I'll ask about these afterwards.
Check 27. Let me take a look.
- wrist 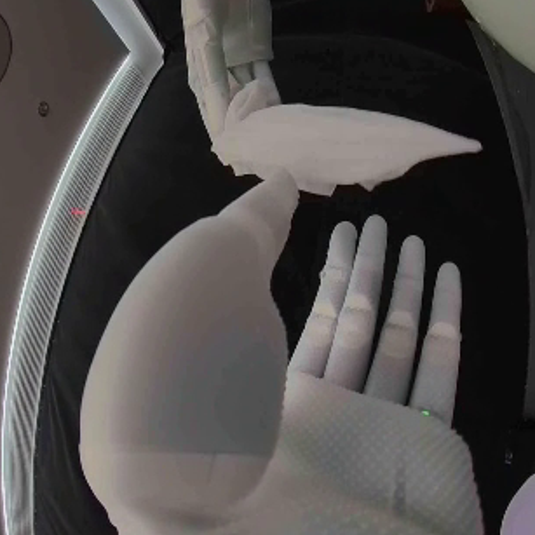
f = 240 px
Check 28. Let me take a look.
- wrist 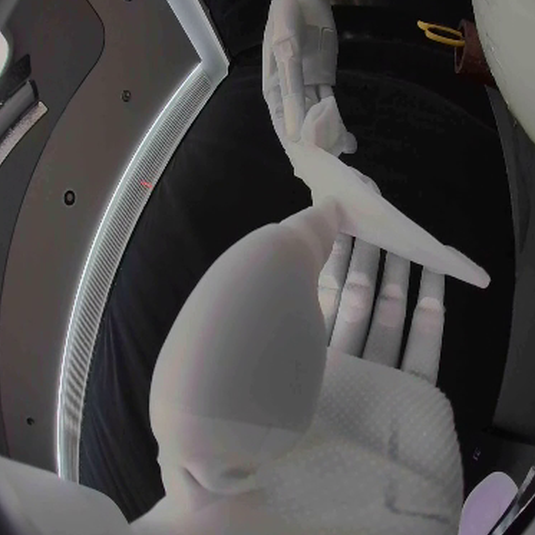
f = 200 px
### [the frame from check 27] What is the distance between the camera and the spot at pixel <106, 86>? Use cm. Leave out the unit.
100.5

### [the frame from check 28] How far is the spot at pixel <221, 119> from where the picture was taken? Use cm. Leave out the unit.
106.1

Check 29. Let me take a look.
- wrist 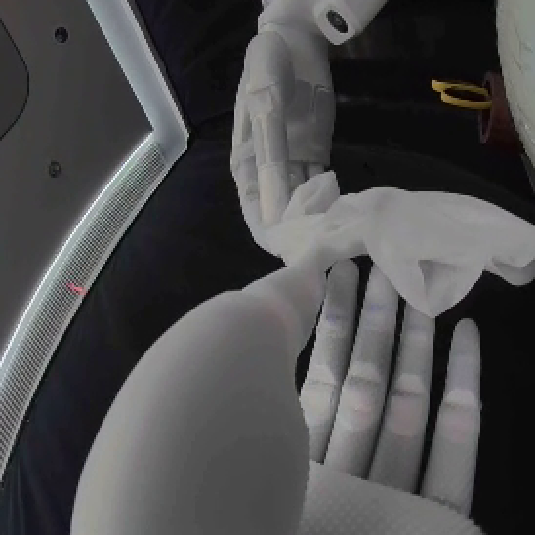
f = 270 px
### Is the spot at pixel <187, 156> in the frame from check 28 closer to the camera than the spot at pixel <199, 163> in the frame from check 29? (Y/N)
Y

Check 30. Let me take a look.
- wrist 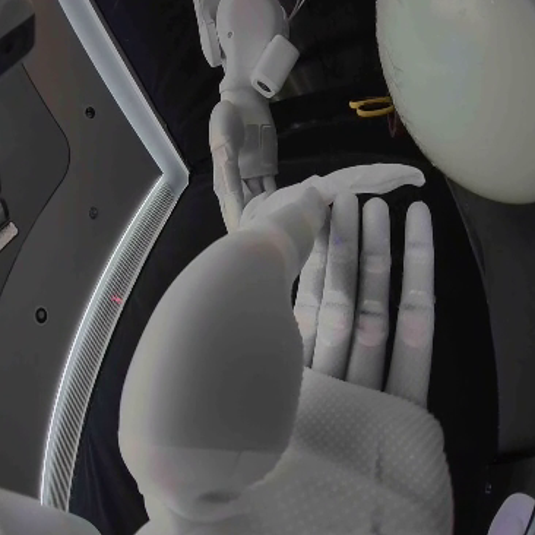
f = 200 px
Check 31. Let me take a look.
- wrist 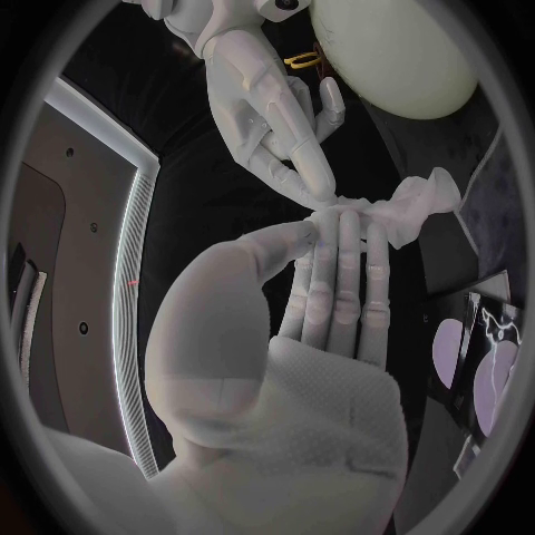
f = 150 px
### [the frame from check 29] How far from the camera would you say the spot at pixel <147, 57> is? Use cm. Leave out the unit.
126.5

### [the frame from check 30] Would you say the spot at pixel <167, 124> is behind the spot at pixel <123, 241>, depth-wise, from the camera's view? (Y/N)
Y

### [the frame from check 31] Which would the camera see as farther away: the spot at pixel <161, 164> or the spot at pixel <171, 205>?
spot at pixel <161, 164>

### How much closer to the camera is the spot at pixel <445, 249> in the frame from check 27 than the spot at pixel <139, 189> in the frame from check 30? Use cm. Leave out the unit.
72.5

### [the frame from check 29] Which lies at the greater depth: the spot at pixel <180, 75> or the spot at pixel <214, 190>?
spot at pixel <180, 75>

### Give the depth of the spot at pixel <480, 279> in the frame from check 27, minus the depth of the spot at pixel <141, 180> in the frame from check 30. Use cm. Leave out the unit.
-77.8

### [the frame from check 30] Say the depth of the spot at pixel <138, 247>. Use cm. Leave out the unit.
122.7

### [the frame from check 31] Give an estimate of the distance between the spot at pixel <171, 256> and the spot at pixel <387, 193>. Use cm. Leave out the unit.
123.4

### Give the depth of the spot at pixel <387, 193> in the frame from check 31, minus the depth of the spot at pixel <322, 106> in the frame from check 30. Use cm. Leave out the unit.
-42.7

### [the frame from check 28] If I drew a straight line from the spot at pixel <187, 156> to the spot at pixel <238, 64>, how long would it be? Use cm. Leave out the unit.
77.7

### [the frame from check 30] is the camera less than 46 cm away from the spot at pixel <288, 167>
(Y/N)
N

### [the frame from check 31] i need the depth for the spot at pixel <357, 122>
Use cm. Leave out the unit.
55.6

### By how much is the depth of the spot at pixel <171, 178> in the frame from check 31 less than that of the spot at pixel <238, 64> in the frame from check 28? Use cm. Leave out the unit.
18.0

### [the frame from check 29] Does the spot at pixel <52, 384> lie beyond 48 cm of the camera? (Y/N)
Y

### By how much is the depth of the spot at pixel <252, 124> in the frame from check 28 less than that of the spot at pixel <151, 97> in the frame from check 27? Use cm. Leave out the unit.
26.9

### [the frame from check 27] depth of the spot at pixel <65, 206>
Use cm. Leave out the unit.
97.2

